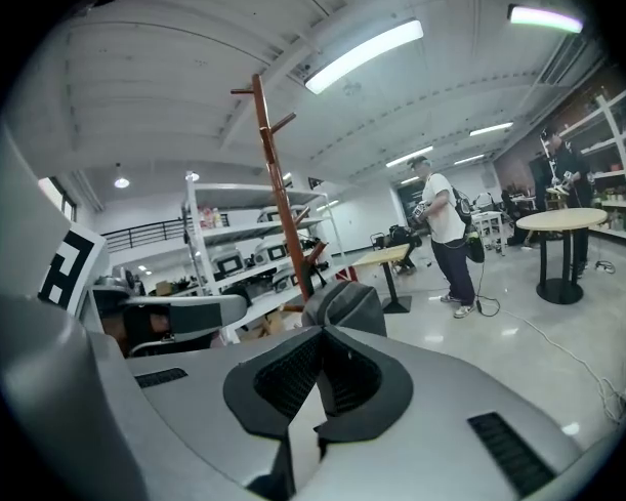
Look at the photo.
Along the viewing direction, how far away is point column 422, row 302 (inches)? It's roughly 63.6 inches from the lens.
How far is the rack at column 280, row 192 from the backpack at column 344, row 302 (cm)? 29.5 centimetres or so.
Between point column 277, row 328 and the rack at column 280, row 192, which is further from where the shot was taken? Point column 277, row 328 is deeper.
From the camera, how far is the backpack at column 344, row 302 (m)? I'd estimate 0.314 metres.
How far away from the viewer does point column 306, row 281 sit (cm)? Somewhere near 35.3 centimetres.
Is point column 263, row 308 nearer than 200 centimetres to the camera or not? Yes.
